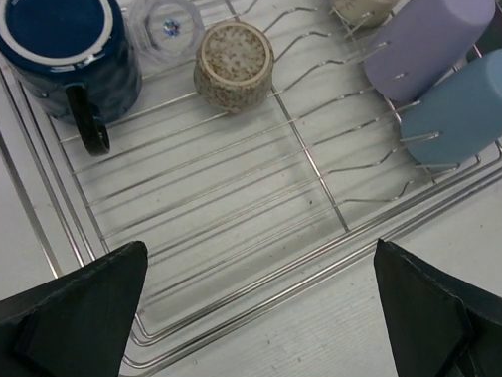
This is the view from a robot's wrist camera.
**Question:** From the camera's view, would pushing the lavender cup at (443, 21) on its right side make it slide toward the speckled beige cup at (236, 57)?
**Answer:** yes

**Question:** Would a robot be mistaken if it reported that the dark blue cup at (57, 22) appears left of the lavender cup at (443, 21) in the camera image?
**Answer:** no

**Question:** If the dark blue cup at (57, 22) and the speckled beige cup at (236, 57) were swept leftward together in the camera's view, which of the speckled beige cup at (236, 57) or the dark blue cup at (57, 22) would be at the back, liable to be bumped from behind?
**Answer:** the speckled beige cup

